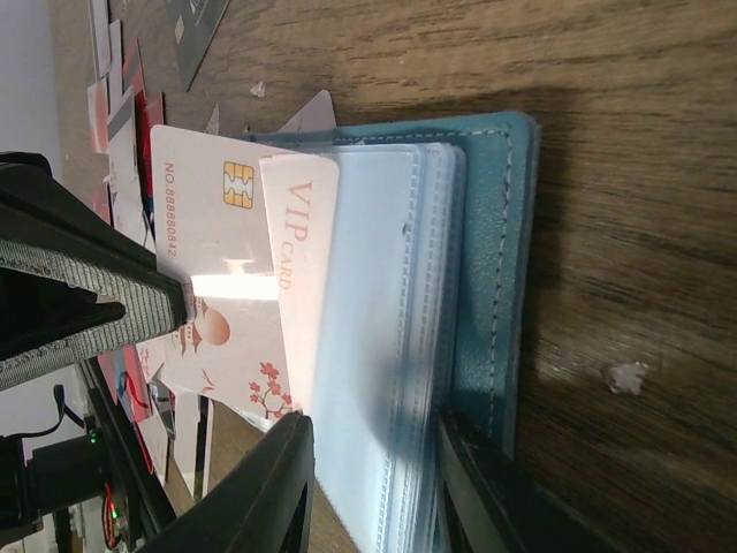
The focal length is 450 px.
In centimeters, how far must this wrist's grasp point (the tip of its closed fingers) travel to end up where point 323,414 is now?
2.4

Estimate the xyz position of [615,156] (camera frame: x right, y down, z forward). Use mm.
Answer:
(39, -19, 70)

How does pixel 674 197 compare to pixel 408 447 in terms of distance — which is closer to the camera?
pixel 674 197

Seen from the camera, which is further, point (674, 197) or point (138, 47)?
point (138, 47)

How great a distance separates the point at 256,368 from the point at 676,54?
0.121 m

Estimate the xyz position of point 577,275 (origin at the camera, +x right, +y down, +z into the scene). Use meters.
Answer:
(0.036, 0.000, 0.077)

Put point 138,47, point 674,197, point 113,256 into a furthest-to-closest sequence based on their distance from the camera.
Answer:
point 138,47 → point 113,256 → point 674,197

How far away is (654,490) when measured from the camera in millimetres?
70

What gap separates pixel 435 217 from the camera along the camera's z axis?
3.18 inches

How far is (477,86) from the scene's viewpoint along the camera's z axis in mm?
88

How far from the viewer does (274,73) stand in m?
0.146

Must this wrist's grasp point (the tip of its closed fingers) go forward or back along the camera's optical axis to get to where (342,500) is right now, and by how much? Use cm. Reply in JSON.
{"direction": "forward", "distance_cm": 1.7}

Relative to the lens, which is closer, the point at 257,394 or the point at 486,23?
the point at 486,23

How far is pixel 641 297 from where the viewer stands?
0.069 metres

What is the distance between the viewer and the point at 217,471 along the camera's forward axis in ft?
0.751

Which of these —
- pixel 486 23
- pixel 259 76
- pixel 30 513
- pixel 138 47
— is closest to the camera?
pixel 486 23

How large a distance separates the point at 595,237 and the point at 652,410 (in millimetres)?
29

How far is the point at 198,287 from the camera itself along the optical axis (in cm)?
13.4

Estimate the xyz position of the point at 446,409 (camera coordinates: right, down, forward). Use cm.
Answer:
(1.6, 2.7, 9.0)

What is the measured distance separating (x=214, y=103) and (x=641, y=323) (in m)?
0.175

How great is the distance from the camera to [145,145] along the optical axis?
0.265 metres

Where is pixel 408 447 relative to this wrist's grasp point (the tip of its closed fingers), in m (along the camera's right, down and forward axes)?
(0.007, 0.001, -0.002)

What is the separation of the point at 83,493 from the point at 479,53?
519 mm

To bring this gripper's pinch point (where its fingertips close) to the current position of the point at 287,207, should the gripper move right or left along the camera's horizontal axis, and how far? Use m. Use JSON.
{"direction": "left", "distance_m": 0.021}

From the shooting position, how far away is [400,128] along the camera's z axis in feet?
0.302

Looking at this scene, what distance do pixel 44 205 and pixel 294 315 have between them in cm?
9.0

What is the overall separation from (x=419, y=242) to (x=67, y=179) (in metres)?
0.596
